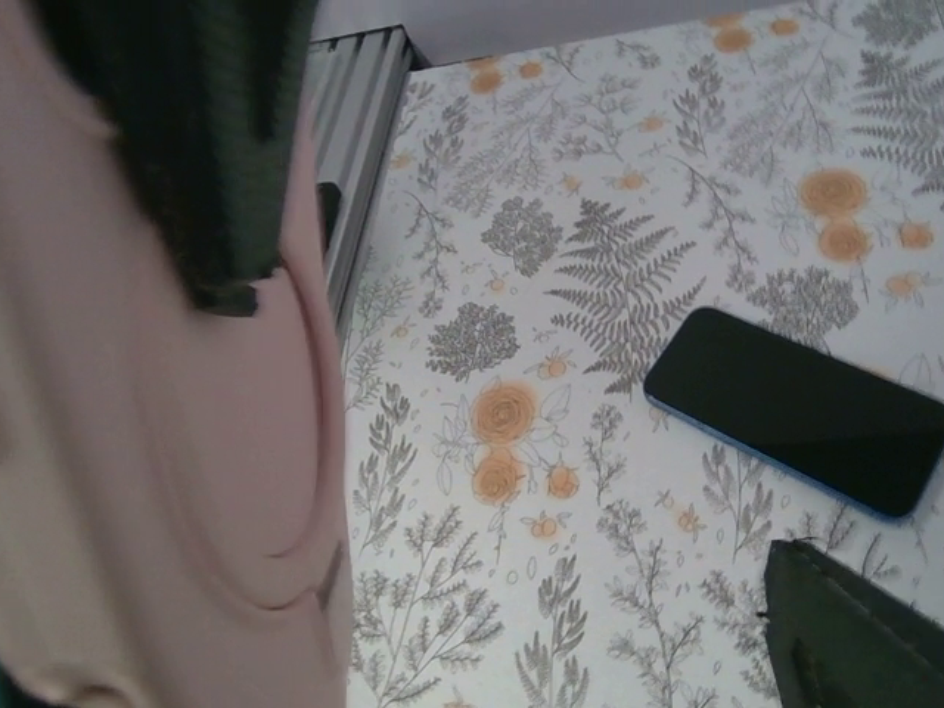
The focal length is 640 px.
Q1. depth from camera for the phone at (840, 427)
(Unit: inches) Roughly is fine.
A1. approximately 13 in

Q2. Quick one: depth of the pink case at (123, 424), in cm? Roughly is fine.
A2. approximately 5 cm

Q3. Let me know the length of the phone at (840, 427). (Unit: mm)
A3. approximately 144 mm

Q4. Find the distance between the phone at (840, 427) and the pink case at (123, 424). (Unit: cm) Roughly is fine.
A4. approximately 33 cm

